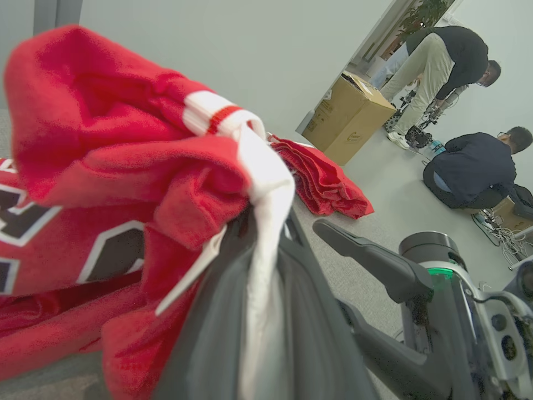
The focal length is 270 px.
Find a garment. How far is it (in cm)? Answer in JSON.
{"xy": [474, 165], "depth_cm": 186.3}
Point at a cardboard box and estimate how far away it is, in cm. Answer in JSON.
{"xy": [348, 117], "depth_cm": 110.7}
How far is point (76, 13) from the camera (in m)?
0.47
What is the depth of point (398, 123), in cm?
241.6
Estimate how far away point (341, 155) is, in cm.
130.4
